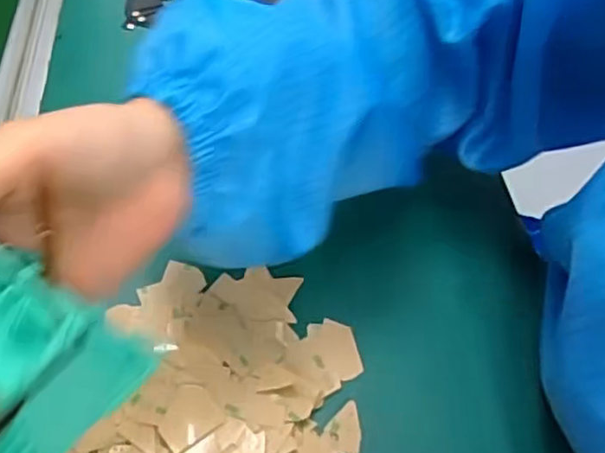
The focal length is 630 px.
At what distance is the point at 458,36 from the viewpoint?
0.313 metres

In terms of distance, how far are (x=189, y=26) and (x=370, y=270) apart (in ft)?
0.606

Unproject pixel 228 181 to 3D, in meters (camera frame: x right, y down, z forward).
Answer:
(-0.030, -0.018, 0.248)

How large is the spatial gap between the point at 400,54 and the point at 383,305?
0.136m

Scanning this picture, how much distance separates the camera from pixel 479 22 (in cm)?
30.6

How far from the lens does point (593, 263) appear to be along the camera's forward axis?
26.8 centimetres

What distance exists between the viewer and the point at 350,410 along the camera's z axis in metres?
0.331

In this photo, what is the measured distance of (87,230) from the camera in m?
0.218

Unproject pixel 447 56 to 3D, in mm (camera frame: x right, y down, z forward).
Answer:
(67, -83, 319)

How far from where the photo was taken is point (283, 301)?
1.165 ft

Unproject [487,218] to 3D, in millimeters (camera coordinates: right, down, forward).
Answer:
(101, -8, 398)

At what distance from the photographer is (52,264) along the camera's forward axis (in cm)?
21.5

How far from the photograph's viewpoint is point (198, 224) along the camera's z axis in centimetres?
25.3

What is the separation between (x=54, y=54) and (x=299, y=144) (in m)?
0.267

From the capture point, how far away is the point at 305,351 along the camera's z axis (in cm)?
34.5
